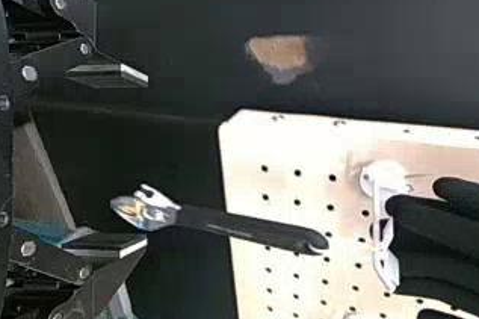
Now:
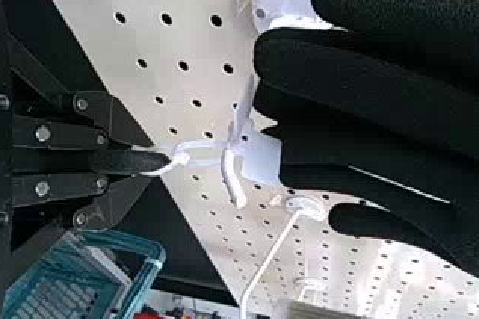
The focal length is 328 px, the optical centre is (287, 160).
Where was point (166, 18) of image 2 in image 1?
[297, 173]
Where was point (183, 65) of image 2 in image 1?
[297, 202]
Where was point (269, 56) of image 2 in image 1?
[409, 213]
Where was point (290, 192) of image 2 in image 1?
[352, 309]
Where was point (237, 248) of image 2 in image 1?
out of view
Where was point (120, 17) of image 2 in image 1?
[263, 168]
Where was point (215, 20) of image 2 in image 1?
[331, 178]
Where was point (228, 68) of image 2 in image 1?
[331, 208]
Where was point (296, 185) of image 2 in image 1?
[404, 292]
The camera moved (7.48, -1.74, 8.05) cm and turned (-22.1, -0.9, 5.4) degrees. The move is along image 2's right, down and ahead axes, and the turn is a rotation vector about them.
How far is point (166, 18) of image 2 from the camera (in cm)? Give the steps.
Match in image 1: (297, 173)
Lens distortion: small
Corrected for the turn = (297, 173) rotated by (22.1, 0.9, -5.4) degrees = (298, 41)
Parallax in x = 298 − 166 = 132 px
Pixels from centre = 298 − 287 = 11 px
Depth = (focal length × move right − pixels from centre × move ahead) / parallax = (328 × 7.48 − 11 × 8.05) / 132 = (2453.44 − 88.55) / 132 = 2364.89 / 132 = 17.9 cm
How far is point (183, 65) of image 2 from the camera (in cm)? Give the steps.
Match in image 1: (297, 202)
Lens distortion: small
Corrected for the turn = (297, 202) rotated by (22.1, 0.9, -5.4) degrees = (300, 72)
Parallax in x = 300 − 183 = 117 px
Pixels from centre = 300 − 287 = 13 px
Depth = (focal length × move right − pixels from centre × move ahead) / parallax = (328 × 7.48 − 13 × 8.05) / 117 = (2453.44 − 104.65) / 117 = 2348.79 / 117 = 20.1 cm
